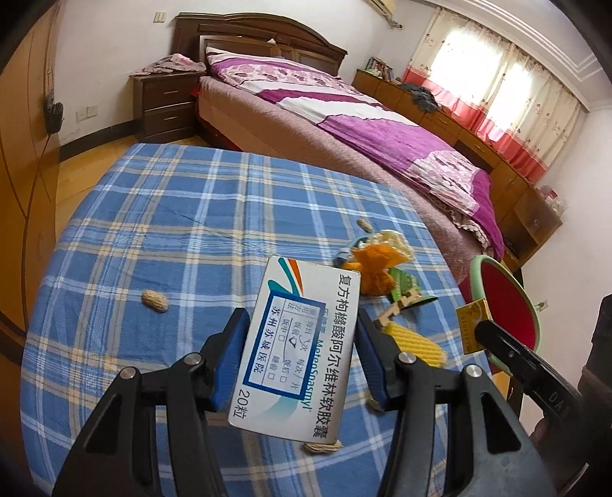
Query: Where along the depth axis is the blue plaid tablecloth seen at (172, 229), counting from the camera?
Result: 23.3 centimetres, roughly.
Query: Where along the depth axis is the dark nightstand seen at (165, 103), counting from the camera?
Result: 109.7 centimetres, roughly.
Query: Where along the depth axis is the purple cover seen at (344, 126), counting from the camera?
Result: 88.6 centimetres, roughly.
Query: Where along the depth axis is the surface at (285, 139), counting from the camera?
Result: 94.1 centimetres, roughly.
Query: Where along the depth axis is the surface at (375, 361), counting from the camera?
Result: 8.0 centimetres, roughly.
